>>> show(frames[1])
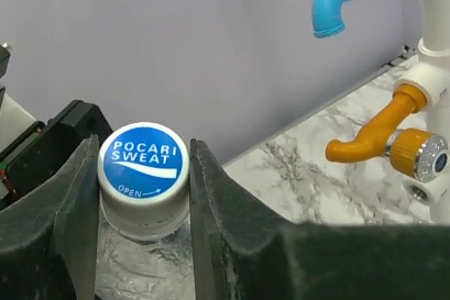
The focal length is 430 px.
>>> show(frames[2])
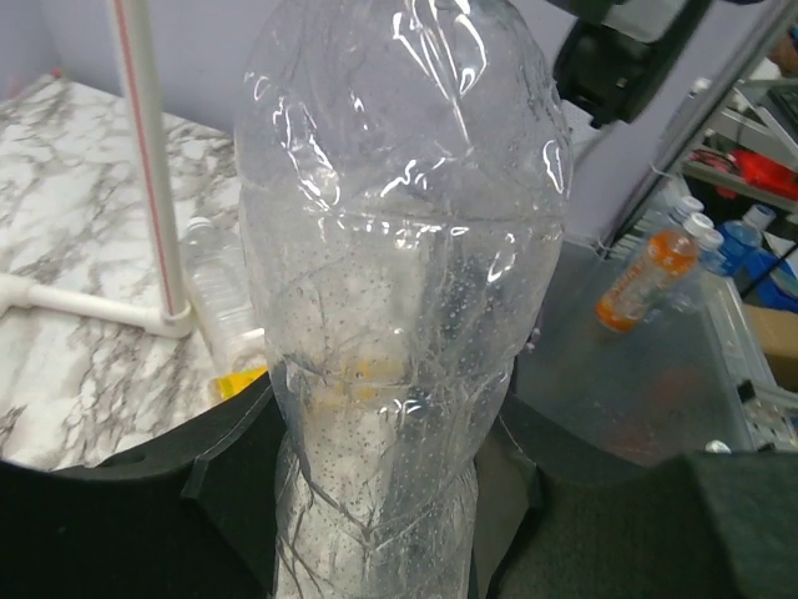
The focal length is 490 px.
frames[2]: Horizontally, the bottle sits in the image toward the right.
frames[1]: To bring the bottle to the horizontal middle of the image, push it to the right.
